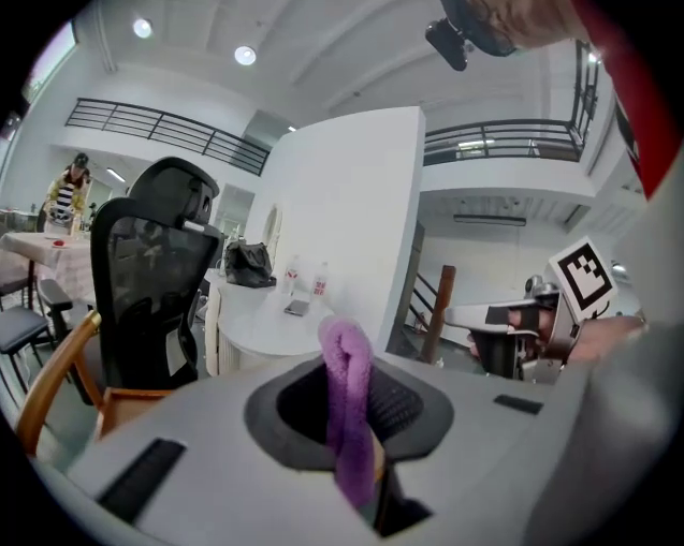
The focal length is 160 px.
Range to the point at [435, 234] (feet)? Format: JSON
Answer: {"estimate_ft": 9.9}
Of the two, the point at [378, 281] and the point at [218, 348], which is closest to the camera? Format: JSON
Answer: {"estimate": "point at [378, 281]"}
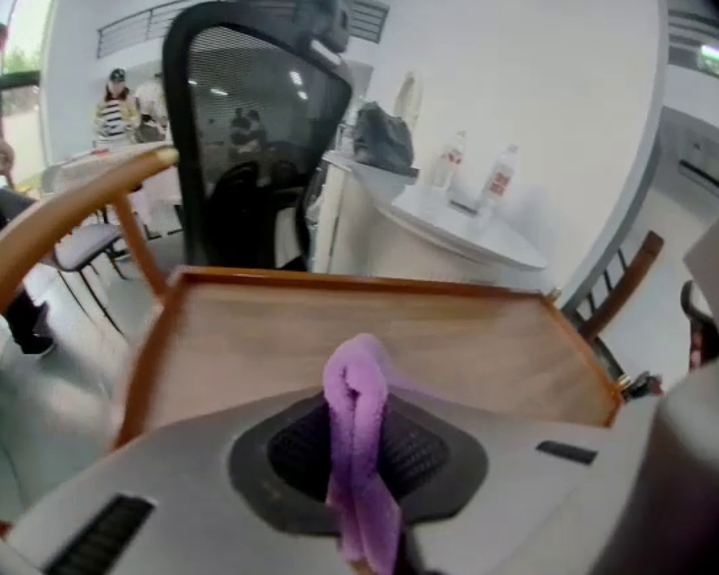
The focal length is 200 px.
Range to the point at [290, 144] (feet)? Format: JSON
Answer: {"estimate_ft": 1.3}
Of the two, the point at [201, 348] and the point at [380, 112], which is closest to the camera? Format: JSON
Answer: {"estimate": "point at [201, 348]"}
